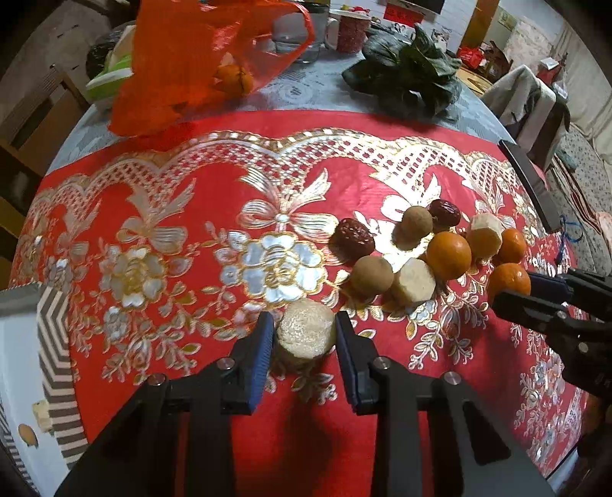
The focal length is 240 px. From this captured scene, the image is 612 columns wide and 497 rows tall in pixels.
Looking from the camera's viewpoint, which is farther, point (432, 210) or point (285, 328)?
point (432, 210)

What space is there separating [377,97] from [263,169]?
0.646 feet

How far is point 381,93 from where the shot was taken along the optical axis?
232 millimetres

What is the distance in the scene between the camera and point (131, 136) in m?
0.19

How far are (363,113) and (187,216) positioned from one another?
209 mm

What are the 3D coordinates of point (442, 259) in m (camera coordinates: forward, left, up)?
(0.131, -0.088, -0.001)

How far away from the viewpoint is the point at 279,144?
0.618 feet

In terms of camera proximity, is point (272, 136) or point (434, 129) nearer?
point (272, 136)

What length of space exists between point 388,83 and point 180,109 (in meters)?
0.25

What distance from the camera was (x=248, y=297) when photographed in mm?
139

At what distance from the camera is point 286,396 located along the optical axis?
11.8 cm

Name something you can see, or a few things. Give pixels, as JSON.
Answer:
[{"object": "striped box", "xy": [54, 363]}]

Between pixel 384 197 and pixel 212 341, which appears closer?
pixel 212 341

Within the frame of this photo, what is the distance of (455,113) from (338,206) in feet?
0.96

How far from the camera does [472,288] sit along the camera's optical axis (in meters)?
0.15

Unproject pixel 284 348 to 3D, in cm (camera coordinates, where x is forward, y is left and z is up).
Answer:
(10.7, 0.9, -4.4)

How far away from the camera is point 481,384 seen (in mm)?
121

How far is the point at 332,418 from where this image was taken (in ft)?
0.37
